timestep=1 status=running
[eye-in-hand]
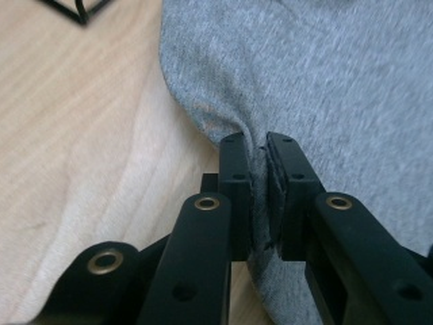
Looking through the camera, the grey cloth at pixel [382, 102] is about 12.1 centimetres away.
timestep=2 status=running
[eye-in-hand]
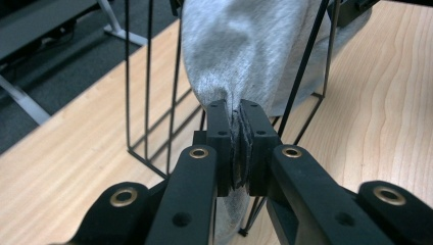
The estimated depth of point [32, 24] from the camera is 120.3 centimetres.
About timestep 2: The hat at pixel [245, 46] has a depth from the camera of 14.3 centimetres.
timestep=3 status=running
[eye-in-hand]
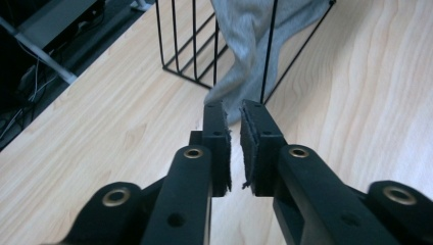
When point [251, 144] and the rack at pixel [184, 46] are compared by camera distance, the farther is the rack at pixel [184, 46].
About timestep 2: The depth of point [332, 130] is 25.2 centimetres.
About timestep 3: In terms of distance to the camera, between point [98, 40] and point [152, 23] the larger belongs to point [98, 40].
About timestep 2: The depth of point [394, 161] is 22.3 centimetres.
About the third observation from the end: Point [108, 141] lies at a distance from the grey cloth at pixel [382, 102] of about 11.7 centimetres.
